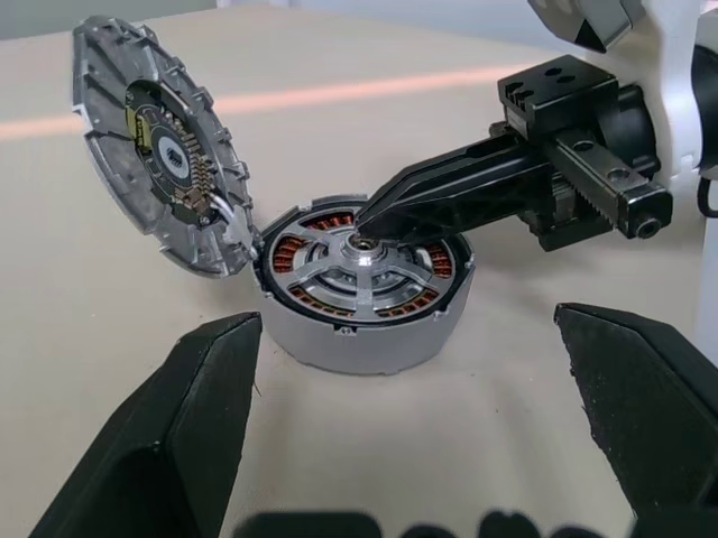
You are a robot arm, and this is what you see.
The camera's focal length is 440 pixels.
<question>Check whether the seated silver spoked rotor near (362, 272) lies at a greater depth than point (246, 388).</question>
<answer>yes</answer>
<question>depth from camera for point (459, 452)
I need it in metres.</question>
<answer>About 0.146 m.</answer>
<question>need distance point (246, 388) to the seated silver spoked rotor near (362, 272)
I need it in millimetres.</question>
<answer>Around 78 mm, point to point.</answer>
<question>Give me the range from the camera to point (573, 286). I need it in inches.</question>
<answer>Roughly 8.2 in.</answer>
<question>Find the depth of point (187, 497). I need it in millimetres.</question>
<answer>Roughly 64 mm.</answer>
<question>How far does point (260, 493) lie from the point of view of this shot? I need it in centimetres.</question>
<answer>13.3 cm or so.</answer>
